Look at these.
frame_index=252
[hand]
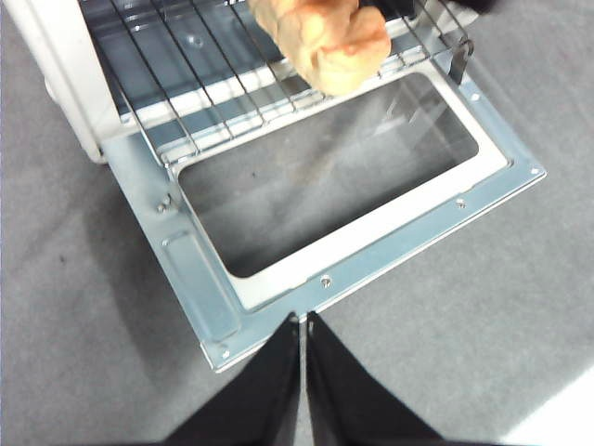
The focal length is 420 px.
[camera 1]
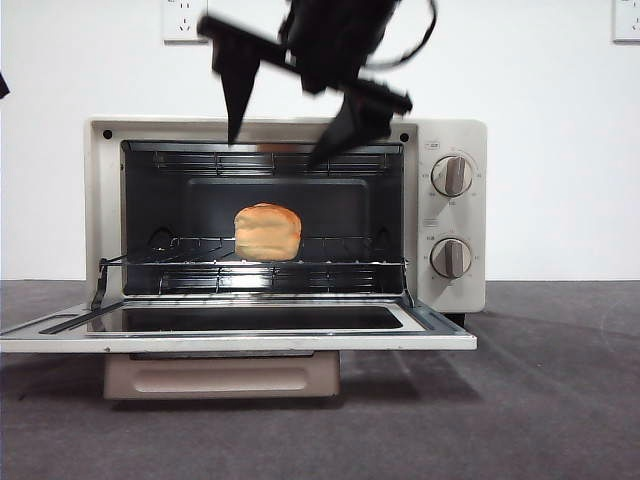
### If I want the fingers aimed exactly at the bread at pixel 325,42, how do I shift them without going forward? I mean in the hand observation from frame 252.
1.3 cm right, then 8.5 cm up

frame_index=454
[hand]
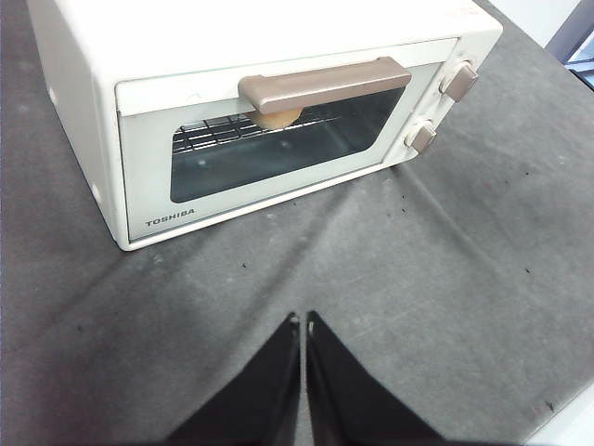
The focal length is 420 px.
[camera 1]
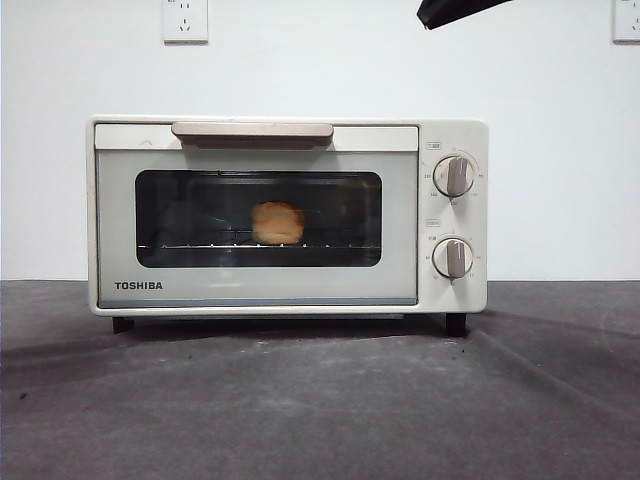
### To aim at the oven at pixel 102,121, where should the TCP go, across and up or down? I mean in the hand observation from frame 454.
11.5 cm left, then 4.2 cm up

